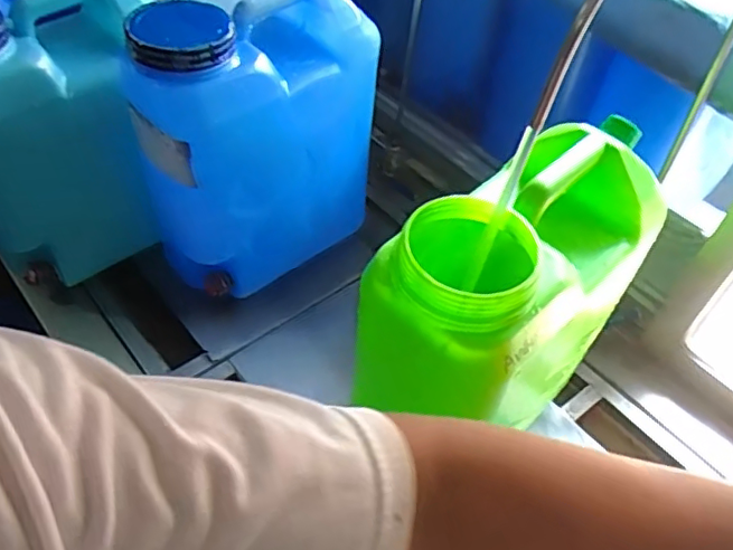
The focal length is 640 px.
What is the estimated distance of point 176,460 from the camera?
218 millimetres

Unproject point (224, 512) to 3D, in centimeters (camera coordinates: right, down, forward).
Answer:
(-5.0, 8.3, 22.0)

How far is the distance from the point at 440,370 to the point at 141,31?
1.652 feet

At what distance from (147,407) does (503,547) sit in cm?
17.1

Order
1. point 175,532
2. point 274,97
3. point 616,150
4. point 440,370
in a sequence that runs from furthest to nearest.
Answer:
1. point 274,97
2. point 616,150
3. point 440,370
4. point 175,532

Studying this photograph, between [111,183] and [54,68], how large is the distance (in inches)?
6.25

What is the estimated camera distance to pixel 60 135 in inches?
31.26

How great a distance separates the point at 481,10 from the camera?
3.456 feet

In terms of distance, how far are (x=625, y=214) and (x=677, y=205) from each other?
47.7cm

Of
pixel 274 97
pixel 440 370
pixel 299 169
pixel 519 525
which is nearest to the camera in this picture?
pixel 519 525

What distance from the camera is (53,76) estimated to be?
771 millimetres

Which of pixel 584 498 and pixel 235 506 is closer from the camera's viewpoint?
pixel 235 506

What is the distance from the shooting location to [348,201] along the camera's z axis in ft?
3.096

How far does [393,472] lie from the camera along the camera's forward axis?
269mm

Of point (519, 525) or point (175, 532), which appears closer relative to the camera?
point (175, 532)

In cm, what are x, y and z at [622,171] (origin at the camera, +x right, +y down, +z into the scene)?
(24.1, -9.7, 60.4)

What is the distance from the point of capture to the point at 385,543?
0.847 ft

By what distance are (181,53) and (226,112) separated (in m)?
0.096

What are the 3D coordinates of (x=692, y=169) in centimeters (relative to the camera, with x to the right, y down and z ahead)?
(47.3, -15.4, 93.7)

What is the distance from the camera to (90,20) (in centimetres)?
81.1

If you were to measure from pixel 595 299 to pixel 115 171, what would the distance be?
2.027 ft

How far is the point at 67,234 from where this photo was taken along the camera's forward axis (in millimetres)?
961

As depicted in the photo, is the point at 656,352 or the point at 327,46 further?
the point at 656,352
